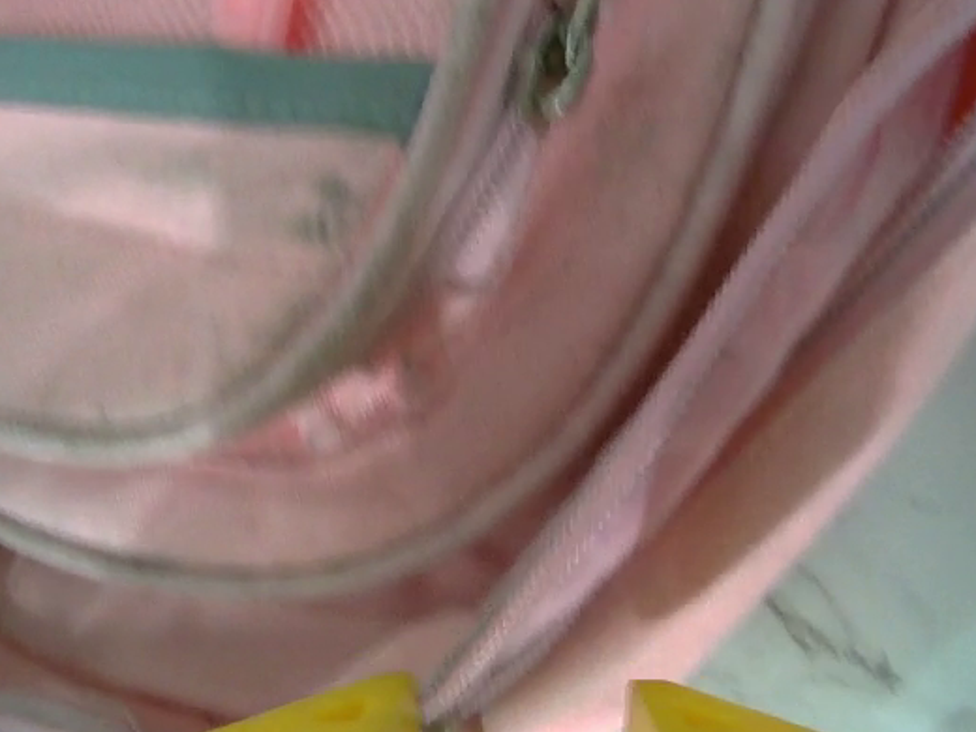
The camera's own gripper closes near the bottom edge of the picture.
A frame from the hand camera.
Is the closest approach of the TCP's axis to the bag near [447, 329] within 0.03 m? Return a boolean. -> False
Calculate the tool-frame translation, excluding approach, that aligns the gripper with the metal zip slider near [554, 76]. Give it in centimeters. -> right: 0.4, then up: 7.4
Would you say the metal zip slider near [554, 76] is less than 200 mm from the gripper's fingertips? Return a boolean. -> True
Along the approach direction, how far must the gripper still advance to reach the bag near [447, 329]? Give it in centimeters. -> 3.7
